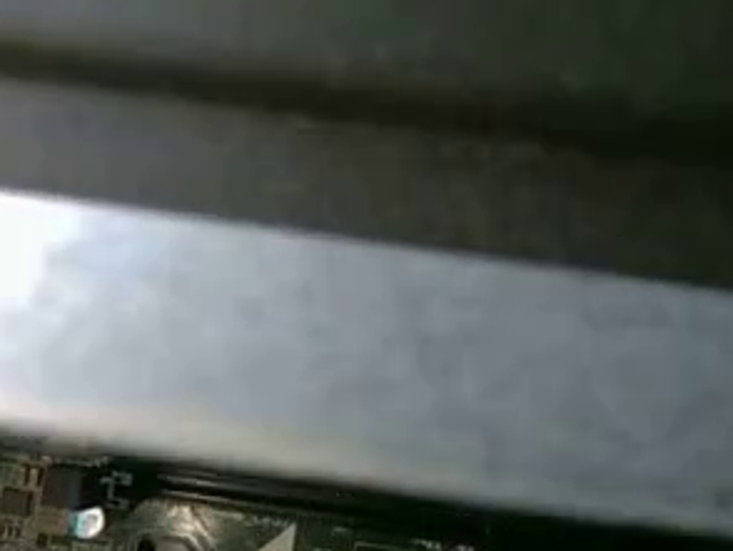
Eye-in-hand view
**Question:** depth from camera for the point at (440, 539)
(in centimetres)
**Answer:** 17.8 cm

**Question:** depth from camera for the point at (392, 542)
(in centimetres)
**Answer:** 17.9 cm

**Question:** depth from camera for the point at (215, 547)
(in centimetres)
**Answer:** 18.4 cm

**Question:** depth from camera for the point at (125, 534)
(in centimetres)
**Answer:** 18.7 cm

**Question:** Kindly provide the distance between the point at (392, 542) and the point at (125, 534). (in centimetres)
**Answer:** 4.8 cm

